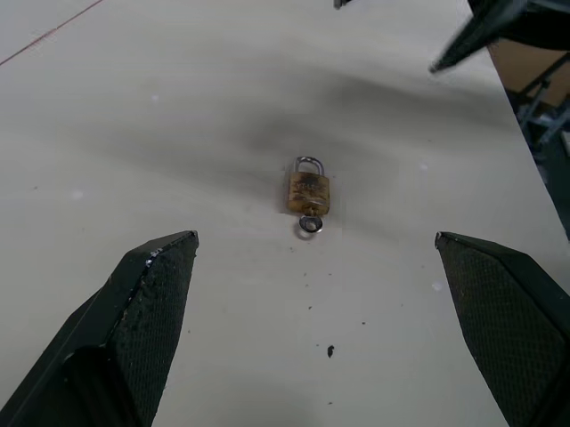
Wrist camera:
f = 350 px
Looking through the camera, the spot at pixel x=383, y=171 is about 22 cm away.
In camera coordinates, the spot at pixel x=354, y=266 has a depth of 17 cm.
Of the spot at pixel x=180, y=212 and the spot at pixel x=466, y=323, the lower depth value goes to the spot at pixel x=466, y=323.
